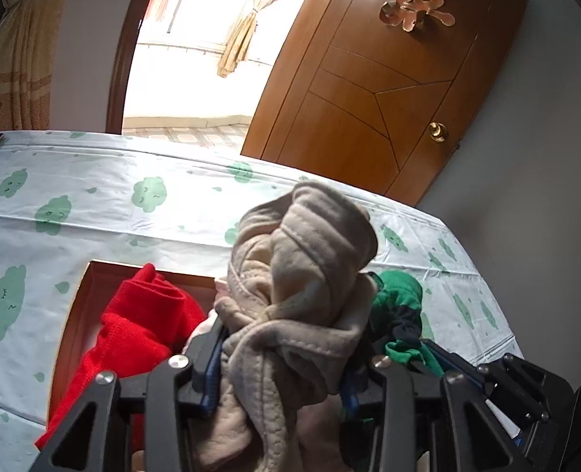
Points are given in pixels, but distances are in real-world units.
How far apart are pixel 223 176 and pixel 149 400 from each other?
32.2cm

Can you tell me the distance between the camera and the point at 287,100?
1.079m

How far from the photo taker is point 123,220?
21.7 cm

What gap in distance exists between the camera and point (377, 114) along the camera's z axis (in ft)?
2.645

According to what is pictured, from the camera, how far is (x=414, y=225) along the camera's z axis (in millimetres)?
503

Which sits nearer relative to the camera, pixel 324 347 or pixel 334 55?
pixel 324 347

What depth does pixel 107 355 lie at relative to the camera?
94 mm

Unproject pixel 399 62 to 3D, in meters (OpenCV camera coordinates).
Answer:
(0.378, -0.601, 0.685)

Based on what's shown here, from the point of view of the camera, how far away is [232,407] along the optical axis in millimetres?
72

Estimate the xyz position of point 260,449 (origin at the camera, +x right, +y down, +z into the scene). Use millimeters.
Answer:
(-10, 78, 70)

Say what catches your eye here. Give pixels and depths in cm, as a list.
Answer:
- wooden drawer (74, 323): 11.4 cm
- beige underwear (300, 293): 8.0 cm
- red garment (136, 331): 11.2 cm
- sheet (78, 214): 19.3 cm

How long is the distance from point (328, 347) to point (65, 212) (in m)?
0.272

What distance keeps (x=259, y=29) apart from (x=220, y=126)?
3.710 feet

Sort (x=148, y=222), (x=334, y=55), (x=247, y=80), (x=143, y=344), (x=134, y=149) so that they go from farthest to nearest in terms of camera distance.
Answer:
1. (x=247, y=80)
2. (x=334, y=55)
3. (x=134, y=149)
4. (x=148, y=222)
5. (x=143, y=344)

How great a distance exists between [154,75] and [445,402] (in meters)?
2.465

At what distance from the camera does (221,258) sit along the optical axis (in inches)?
9.43

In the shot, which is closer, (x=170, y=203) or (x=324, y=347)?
(x=324, y=347)

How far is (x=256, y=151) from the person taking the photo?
52.03 inches
